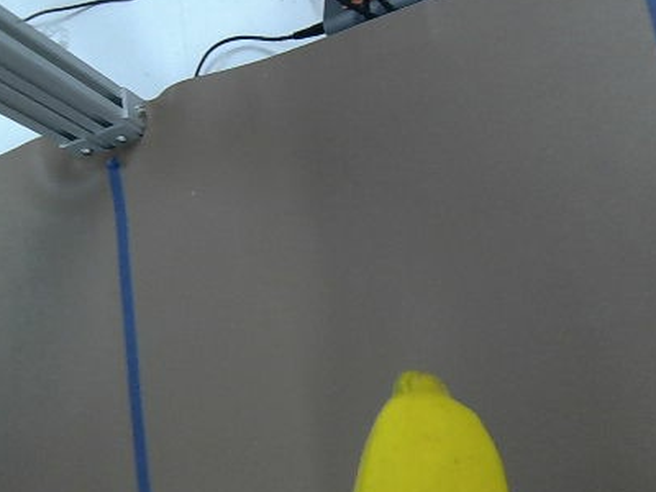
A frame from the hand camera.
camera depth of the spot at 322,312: 50 centimeters
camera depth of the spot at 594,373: 42 centimeters
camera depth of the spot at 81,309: 58 centimeters
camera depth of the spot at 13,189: 64 centimeters
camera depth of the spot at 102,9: 80 centimeters
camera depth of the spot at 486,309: 46 centimeters
